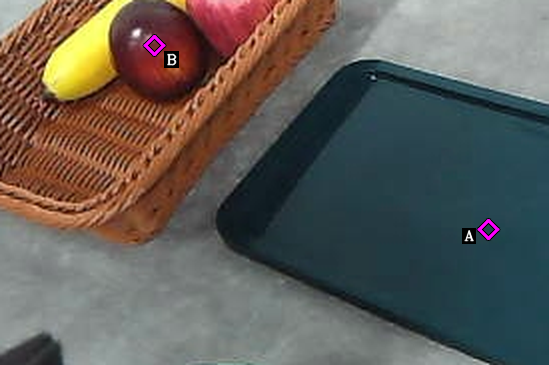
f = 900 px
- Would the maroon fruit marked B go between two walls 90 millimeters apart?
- yes
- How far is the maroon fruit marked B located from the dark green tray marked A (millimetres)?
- 247 millimeters
